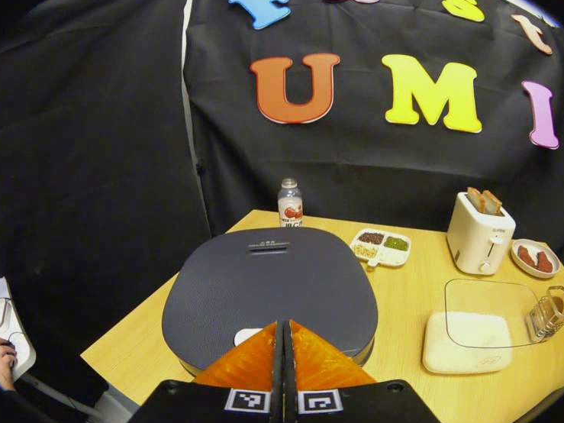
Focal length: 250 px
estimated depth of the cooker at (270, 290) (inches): 8
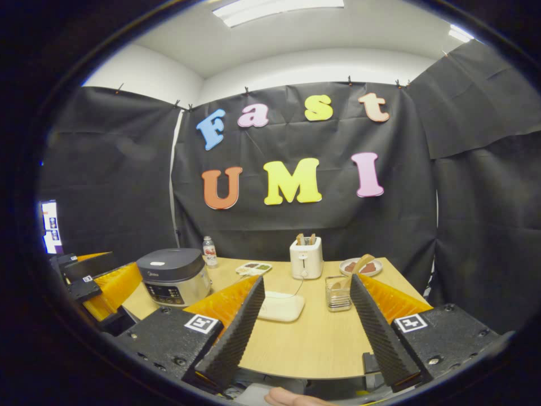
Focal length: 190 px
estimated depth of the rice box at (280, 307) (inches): 19
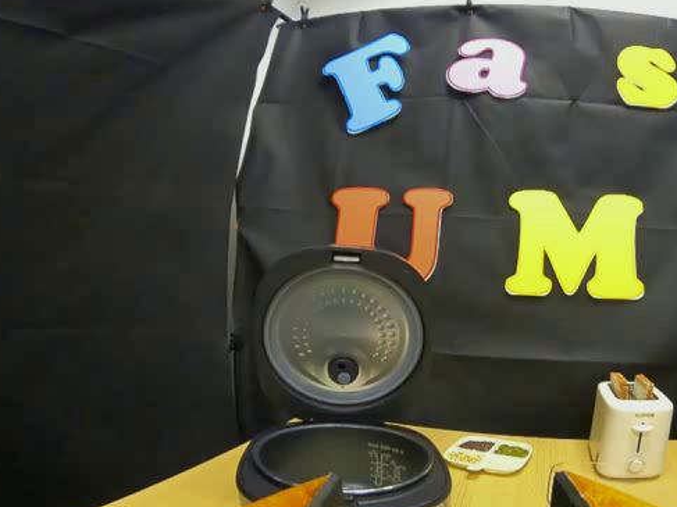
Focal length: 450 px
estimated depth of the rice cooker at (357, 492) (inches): 14
